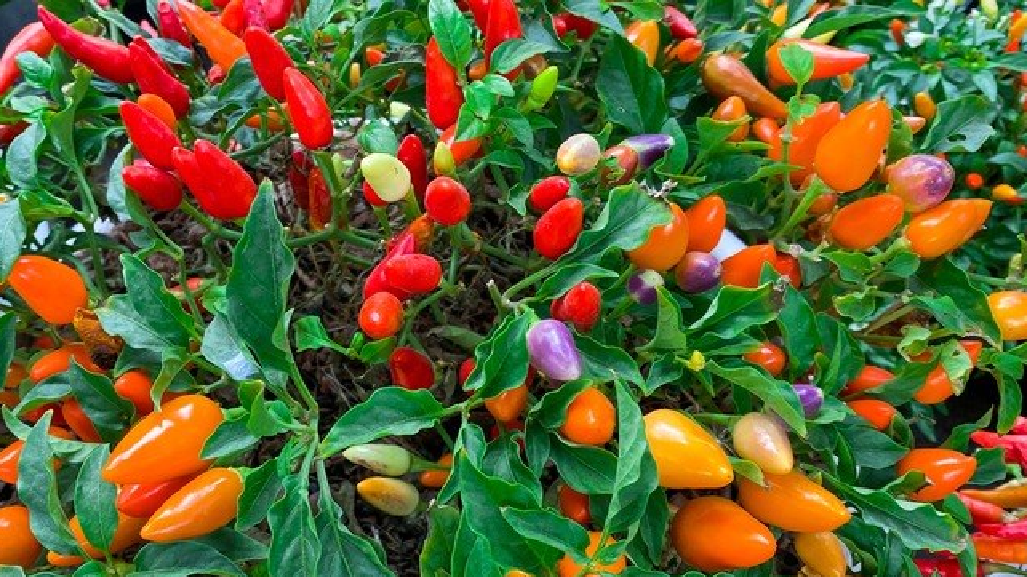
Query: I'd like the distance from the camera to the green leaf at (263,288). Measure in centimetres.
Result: 27.2 centimetres
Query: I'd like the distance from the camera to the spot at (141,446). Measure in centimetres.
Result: 27.8 centimetres
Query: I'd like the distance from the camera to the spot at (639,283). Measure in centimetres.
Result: 30.5 centimetres
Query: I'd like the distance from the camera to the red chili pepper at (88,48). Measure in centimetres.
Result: 34.3 centimetres
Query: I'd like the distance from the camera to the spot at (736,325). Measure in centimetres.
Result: 29.0 centimetres
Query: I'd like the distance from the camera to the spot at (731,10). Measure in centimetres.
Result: 40.7 centimetres
